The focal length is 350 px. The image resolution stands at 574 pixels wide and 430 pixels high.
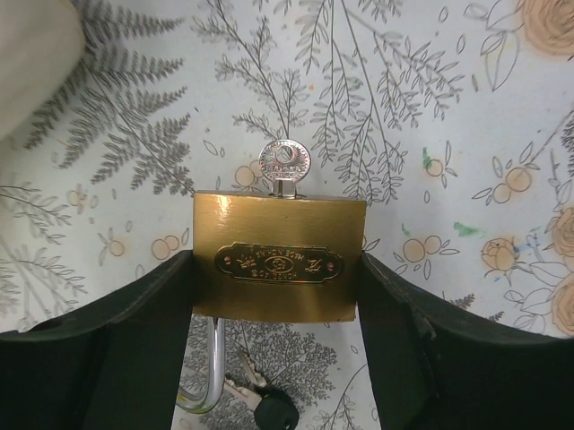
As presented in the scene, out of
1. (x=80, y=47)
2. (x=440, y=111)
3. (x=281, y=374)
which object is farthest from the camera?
(x=281, y=374)

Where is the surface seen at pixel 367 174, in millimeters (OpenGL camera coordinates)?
(43, 22, -174)

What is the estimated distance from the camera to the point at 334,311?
13.9 centimetres

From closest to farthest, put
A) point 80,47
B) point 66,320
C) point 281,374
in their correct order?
point 66,320, point 80,47, point 281,374

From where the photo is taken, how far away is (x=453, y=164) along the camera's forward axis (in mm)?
171

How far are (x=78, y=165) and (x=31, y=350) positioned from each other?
154mm

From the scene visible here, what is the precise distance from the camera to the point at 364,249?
7.16 inches

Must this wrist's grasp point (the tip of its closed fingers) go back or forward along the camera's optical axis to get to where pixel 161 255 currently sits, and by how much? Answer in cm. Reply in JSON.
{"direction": "forward", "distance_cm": 3.7}

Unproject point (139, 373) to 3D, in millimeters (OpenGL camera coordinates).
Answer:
(-34, -38, -84)

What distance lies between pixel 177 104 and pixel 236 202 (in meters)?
0.072

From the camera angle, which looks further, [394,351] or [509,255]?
[509,255]

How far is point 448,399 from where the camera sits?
67mm

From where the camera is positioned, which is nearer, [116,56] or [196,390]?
[116,56]

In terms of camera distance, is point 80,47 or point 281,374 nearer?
point 80,47

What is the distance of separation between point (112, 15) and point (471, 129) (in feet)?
0.585

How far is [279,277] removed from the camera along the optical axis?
0.134m

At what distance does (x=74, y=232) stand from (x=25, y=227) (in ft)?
0.089

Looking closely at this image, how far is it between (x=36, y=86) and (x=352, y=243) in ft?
0.451

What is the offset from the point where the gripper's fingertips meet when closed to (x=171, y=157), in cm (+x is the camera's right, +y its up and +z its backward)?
(-5.3, 4.9, -2.6)

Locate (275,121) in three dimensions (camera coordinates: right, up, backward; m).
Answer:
(-0.002, 0.047, -0.170)

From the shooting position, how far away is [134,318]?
82mm

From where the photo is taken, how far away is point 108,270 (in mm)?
190

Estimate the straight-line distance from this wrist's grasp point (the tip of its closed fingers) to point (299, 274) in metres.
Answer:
0.018

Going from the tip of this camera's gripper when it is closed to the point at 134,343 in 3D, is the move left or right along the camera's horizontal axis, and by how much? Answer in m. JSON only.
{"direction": "left", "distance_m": 0.033}

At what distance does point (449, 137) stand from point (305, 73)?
0.076 m

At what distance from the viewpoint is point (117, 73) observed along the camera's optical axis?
6.63 inches

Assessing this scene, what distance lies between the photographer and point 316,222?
0.432 feet
